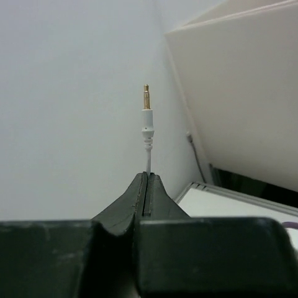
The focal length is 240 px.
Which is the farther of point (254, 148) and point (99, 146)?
point (254, 148)

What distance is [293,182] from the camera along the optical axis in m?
0.810

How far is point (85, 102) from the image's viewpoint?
0.655 m

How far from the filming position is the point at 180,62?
2.720 feet

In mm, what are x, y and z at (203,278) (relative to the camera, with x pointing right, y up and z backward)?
(7, -16, -29)

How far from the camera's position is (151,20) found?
2.576 ft

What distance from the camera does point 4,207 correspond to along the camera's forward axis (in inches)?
21.65

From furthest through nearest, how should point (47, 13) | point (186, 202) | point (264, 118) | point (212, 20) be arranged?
1. point (186, 202)
2. point (264, 118)
3. point (212, 20)
4. point (47, 13)

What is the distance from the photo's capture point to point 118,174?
76.5 centimetres

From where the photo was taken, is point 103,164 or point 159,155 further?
point 159,155

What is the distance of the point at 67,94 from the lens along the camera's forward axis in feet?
2.027

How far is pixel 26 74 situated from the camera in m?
0.545

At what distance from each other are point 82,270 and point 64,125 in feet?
2.060

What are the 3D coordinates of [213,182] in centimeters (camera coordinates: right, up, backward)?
(31.4, -16.4, -116.6)

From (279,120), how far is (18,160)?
0.717 meters

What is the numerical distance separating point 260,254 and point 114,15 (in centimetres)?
76.7

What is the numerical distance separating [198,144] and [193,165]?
9.5 cm

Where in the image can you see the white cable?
(146, 160)
